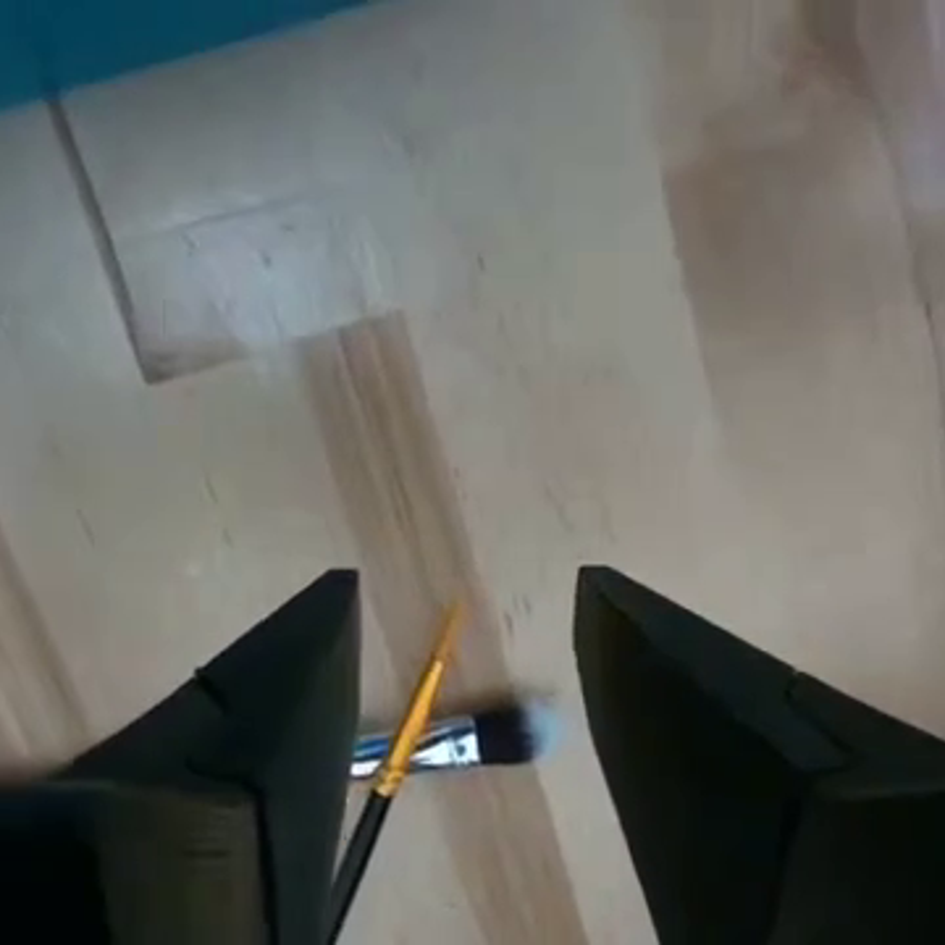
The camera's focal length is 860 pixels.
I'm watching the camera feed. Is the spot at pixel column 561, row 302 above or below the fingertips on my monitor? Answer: Above
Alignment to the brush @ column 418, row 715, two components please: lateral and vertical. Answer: Left: 0.8 centimetres, then down: 3.9 centimetres
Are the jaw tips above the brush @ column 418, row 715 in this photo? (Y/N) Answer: Y
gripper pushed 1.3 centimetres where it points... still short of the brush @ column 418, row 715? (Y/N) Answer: Y
